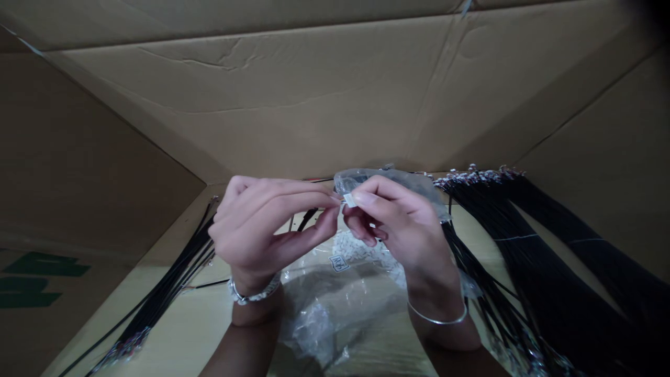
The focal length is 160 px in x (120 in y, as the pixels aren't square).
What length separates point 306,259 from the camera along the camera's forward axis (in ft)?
1.215

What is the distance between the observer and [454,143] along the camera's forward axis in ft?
1.561

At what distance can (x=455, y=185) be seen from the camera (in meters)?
0.477

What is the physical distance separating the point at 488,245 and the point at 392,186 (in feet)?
1.431

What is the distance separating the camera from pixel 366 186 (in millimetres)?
125

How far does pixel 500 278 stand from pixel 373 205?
1.437ft

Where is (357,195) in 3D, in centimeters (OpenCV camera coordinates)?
(1.8, 0.6, 11.9)

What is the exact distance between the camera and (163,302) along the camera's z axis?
13.06 inches

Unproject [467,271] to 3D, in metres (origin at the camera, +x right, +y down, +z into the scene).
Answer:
(0.272, 0.220, 0.331)

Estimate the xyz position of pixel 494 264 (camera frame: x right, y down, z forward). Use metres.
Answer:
(0.343, 0.213, 0.349)

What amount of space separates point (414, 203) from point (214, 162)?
2.047 ft

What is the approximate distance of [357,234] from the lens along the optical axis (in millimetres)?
130

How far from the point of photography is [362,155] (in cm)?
52.0

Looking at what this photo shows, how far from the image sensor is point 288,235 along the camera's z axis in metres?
0.123

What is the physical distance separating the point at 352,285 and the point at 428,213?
0.316m

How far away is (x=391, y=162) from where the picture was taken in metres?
0.535
